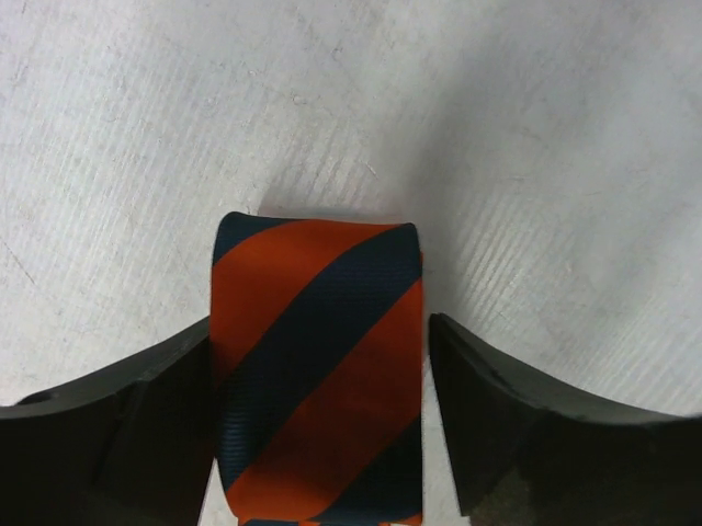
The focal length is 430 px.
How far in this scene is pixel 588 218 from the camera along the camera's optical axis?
149 mm

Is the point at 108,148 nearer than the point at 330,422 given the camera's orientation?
No

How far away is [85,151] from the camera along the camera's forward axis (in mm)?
158

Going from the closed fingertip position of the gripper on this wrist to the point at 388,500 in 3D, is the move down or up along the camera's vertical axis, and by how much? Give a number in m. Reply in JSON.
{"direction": "down", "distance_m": 0.042}

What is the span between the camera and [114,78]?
0.495ft

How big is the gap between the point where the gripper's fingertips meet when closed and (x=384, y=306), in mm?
47

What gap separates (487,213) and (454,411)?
0.074 meters

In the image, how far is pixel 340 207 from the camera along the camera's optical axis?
15.5cm

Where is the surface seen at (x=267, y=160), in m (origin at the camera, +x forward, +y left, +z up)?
(0.154, 0.029, 0.038)

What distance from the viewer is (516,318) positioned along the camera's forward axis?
160mm

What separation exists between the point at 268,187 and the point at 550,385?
0.113 meters

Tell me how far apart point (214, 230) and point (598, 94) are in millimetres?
140

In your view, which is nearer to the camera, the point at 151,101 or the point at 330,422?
the point at 330,422

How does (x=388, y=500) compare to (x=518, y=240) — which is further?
(x=518, y=240)

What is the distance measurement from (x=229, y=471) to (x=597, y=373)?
5.36 inches

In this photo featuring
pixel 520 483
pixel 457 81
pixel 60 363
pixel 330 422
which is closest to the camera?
pixel 520 483

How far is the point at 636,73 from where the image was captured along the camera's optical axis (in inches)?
5.38

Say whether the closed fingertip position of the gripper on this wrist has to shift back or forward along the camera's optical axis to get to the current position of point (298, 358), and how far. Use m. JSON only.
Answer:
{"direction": "back", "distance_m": 0.044}

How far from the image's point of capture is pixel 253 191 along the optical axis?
15.7cm

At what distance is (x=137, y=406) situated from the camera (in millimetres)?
76

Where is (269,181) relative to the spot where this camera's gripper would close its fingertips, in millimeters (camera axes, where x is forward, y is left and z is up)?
(6, 24, 48)

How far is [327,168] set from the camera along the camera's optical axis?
0.500ft

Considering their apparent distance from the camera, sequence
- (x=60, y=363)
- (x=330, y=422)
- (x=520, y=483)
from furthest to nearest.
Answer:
(x=60, y=363)
(x=330, y=422)
(x=520, y=483)

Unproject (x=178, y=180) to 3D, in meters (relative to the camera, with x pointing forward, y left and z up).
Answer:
(0.158, 0.063, 0.032)

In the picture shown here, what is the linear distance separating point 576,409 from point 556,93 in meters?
0.113

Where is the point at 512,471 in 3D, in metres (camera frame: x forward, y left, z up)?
(0.069, -0.027, -0.033)

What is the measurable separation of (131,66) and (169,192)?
45mm
